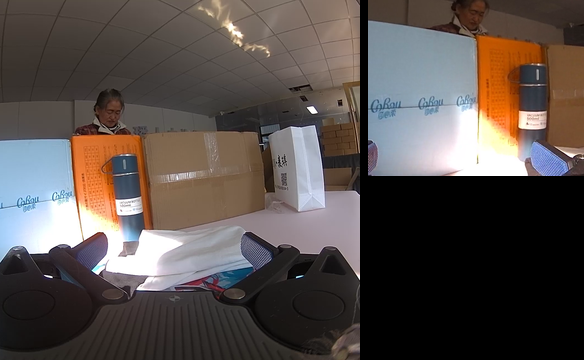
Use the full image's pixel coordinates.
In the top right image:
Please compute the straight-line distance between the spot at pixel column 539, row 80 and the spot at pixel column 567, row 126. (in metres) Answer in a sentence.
The spot at pixel column 567, row 126 lies at a distance from the spot at pixel column 539, row 80 of about 0.18m.
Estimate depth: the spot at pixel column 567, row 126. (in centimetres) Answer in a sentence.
From the lens, the spot at pixel column 567, row 126 is about 58cm away.
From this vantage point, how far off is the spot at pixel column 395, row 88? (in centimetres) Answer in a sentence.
In this image, the depth of the spot at pixel column 395, row 88 is roughly 36cm.
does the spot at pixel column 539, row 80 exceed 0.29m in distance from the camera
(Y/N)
Y
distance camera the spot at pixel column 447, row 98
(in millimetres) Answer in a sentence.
Seen from the camera, the spot at pixel column 447, row 98 lies at a depth of 431mm.
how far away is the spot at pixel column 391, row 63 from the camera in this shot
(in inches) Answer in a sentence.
The distance between the lens and the spot at pixel column 391, row 63 is 14in.
